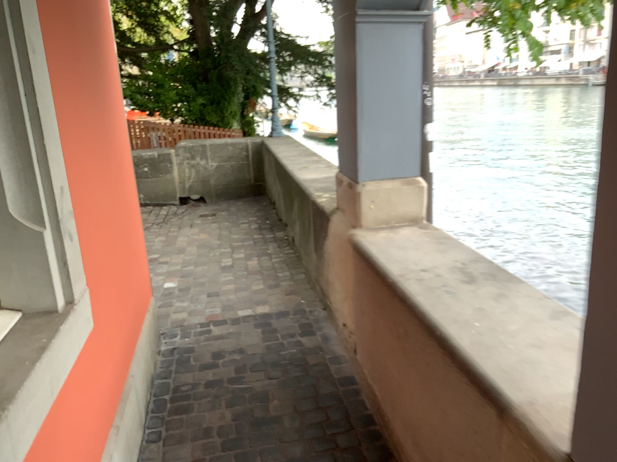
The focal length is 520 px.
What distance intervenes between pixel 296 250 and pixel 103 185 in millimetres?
2270

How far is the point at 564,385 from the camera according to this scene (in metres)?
1.15

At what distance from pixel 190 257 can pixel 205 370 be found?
199cm

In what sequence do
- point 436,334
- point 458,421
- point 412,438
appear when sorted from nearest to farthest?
point 458,421, point 436,334, point 412,438

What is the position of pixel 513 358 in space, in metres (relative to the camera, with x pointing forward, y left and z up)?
(1.27, -0.52, -0.31)

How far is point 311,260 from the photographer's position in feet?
11.3

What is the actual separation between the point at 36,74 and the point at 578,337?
61.7 inches

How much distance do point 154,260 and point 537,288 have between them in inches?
135

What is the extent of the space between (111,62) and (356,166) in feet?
4.06

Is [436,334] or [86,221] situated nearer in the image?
[436,334]

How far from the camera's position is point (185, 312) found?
130 inches

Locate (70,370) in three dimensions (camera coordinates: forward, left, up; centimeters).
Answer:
(144, 65, -39)

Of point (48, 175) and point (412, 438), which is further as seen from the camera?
point (412, 438)

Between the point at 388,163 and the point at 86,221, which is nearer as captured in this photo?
the point at 86,221

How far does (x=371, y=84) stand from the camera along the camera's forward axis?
7.67 ft

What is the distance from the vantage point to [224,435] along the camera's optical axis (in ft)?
6.91

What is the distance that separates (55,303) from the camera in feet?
4.89

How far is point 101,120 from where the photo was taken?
82.3 inches

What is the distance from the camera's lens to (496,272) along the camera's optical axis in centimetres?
185

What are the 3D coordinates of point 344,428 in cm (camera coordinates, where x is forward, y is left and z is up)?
(212, -17, -81)

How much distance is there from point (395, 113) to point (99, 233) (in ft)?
4.69

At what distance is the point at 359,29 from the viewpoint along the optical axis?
2.26 m

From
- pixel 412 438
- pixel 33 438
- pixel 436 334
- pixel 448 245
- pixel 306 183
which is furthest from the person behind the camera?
pixel 306 183
